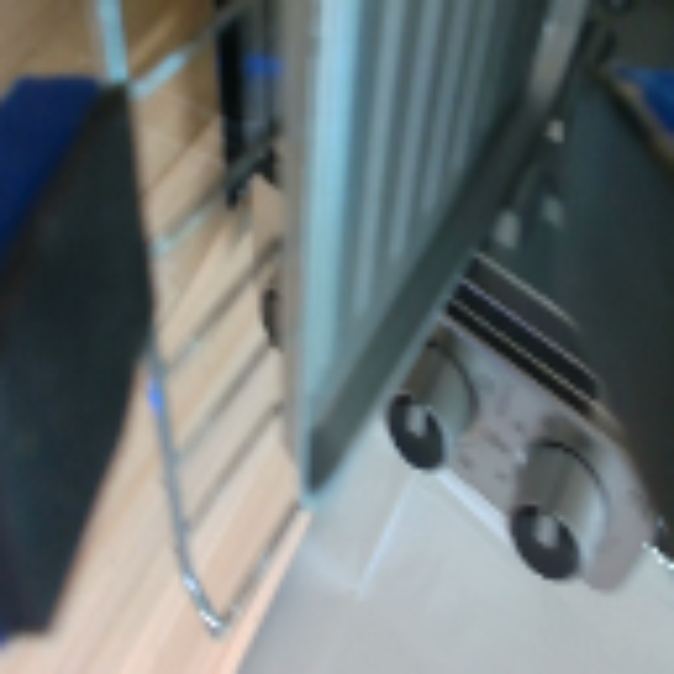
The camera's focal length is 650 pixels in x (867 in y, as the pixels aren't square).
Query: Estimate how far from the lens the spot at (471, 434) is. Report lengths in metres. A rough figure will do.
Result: roughly 0.29 m
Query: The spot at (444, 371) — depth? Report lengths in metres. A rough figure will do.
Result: roughly 0.28 m
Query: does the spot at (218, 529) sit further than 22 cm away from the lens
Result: yes
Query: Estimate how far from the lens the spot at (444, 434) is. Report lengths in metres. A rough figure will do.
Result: roughly 0.27 m
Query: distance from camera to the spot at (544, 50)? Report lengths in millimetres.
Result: roughly 288 mm
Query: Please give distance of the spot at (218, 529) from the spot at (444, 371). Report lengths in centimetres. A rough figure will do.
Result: roughly 26 cm
